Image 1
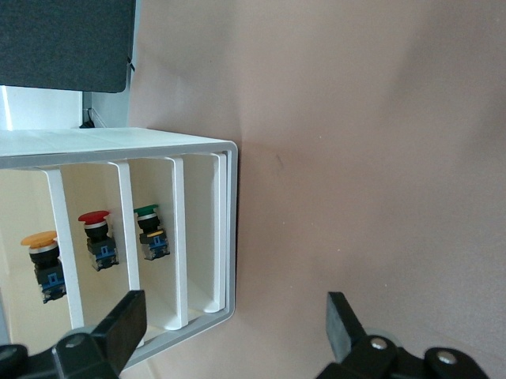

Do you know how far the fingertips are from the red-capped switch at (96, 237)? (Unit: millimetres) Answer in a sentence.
The distance from the fingertips to the red-capped switch at (96, 237) is 325 mm.

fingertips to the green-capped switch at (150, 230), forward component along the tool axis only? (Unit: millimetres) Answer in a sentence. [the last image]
The approach-axis offset between the TCP and the green-capped switch at (150, 230) is 278 mm.

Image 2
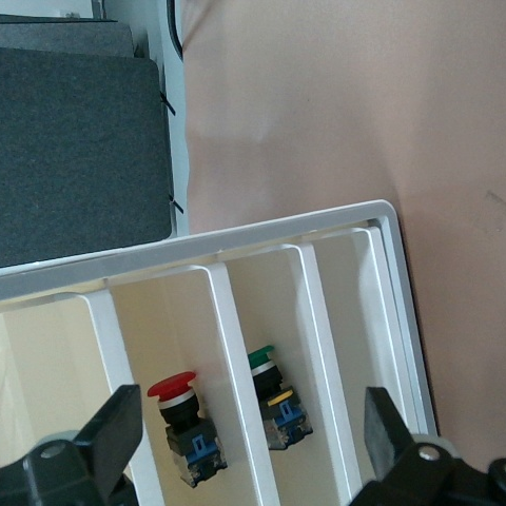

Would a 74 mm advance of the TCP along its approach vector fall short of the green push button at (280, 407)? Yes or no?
Yes

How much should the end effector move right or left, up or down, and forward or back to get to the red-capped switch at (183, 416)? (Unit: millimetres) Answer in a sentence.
Relative to the jaws and in their own frame, the red-capped switch at (183, 416) is 62 mm to the left, 70 mm down and 138 mm forward.

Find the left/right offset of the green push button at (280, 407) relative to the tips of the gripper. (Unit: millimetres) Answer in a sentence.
I need to move sideways to line up with the green push button at (280, 407), and the move is 12 mm to the right.

